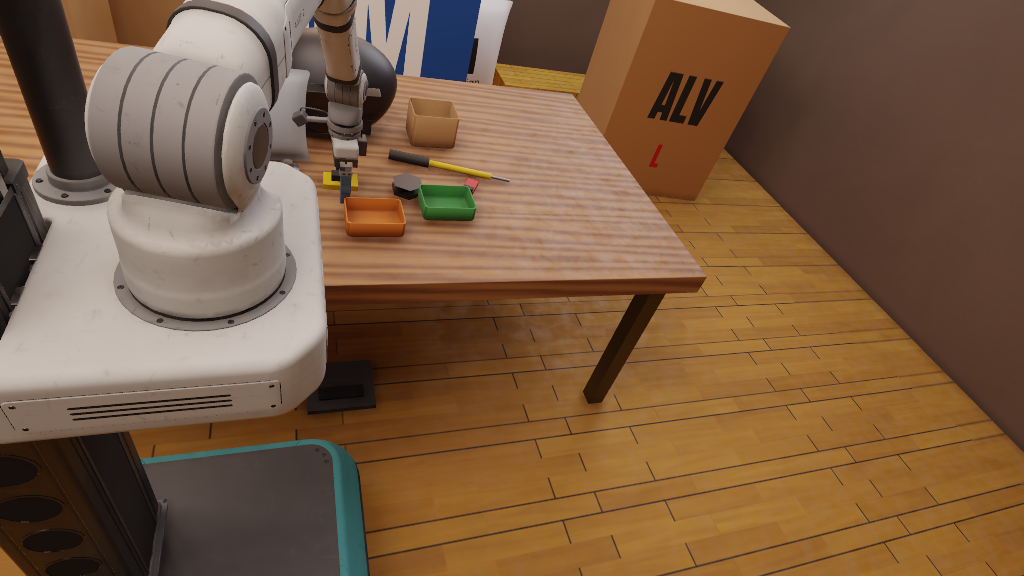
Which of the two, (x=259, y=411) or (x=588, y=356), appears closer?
(x=259, y=411)

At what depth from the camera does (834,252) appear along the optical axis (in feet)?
9.11

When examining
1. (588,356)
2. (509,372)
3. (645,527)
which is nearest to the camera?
(645,527)

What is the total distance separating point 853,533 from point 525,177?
1.41 metres

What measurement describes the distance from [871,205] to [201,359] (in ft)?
9.51

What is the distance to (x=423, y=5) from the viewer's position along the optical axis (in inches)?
79.47

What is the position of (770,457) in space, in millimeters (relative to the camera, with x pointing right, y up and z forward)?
(821, -538, 1765)

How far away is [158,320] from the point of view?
1.684ft

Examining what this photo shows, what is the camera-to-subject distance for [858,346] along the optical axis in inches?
90.75

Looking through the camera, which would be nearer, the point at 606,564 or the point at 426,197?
the point at 426,197

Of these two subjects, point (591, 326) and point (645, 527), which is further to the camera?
point (591, 326)

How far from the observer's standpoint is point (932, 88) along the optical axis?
2332mm

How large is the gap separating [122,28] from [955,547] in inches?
135.64

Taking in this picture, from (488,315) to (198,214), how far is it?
147.8 cm

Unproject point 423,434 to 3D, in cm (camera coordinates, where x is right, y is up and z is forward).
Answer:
(-24.4, -40.4, 153.2)

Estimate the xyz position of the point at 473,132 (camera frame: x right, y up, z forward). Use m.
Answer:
(-0.111, 0.447, 1.599)

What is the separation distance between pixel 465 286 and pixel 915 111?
7.714 ft

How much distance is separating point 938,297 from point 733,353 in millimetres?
1010

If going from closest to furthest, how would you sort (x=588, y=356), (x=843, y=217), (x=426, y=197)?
(x=426, y=197) → (x=588, y=356) → (x=843, y=217)

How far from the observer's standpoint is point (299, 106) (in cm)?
120.0

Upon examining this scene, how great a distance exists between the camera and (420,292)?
111.6 cm

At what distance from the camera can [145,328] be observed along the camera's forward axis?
1.661ft

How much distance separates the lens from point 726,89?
96.73 inches
